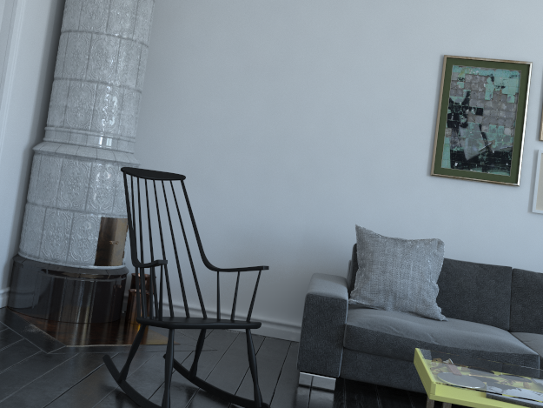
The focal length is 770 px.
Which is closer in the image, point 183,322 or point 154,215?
point 183,322

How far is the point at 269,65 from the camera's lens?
5.28 m

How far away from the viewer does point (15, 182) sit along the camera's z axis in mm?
4792

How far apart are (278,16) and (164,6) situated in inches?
32.5

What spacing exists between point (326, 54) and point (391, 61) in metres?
0.44

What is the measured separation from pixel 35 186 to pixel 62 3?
50.8 inches

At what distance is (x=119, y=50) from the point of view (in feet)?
15.8

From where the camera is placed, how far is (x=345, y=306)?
4.12 meters

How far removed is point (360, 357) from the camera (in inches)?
162

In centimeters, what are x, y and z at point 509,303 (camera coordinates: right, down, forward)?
(140, 57, 478)

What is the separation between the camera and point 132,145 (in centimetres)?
504

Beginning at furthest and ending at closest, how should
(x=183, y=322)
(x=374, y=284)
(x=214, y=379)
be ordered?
(x=374, y=284) → (x=214, y=379) → (x=183, y=322)

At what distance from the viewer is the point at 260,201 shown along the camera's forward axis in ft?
17.4

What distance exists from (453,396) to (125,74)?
2.93m

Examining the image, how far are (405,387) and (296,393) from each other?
1.84 feet

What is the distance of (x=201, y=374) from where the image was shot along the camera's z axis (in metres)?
4.05

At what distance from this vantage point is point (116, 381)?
3597mm

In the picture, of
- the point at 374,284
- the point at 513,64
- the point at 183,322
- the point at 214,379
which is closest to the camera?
the point at 183,322

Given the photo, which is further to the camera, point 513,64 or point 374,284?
point 513,64

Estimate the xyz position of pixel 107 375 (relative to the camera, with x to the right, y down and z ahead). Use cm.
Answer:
(-79, 82, 375)

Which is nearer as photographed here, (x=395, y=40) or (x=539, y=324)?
(x=539, y=324)

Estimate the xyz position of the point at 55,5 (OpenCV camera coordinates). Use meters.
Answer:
(-1.46, -1.33, 4.96)

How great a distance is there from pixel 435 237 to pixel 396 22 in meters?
1.46
